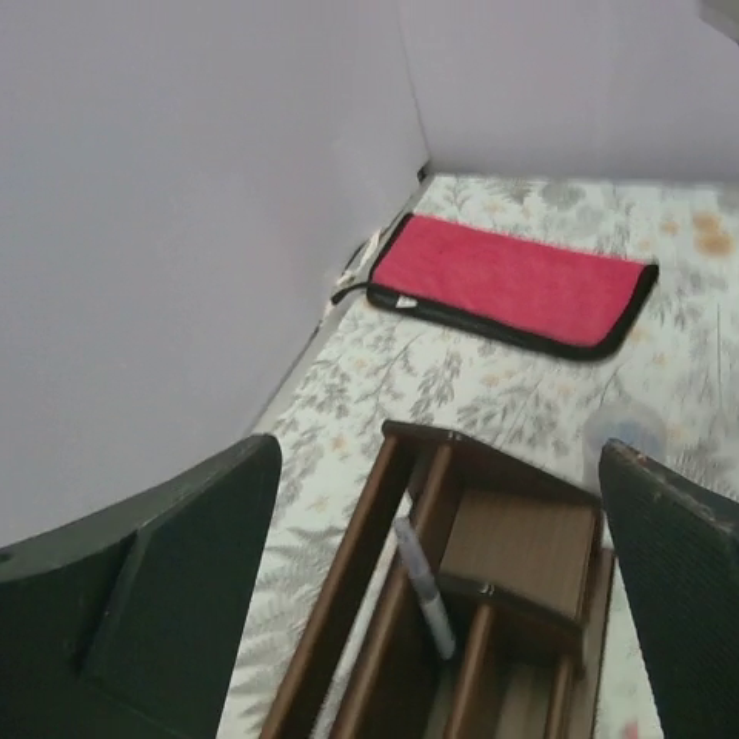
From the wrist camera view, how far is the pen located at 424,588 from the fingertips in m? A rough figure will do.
approx. 0.20 m

